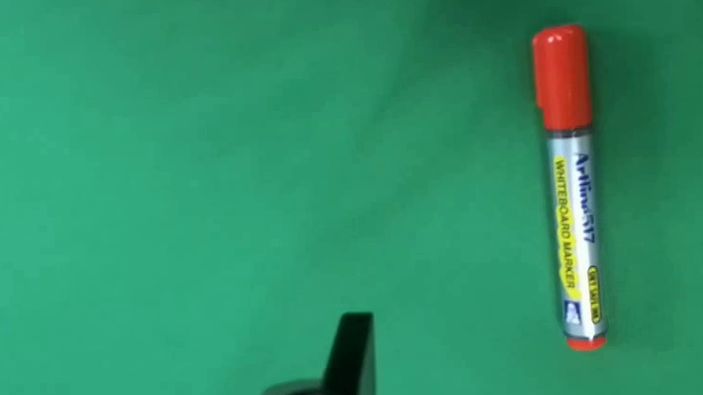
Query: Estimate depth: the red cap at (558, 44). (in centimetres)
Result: Approximately 25.0 cm
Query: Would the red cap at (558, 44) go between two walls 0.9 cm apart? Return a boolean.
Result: False
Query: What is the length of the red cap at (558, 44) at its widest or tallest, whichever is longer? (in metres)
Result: Approximately 0.037 m
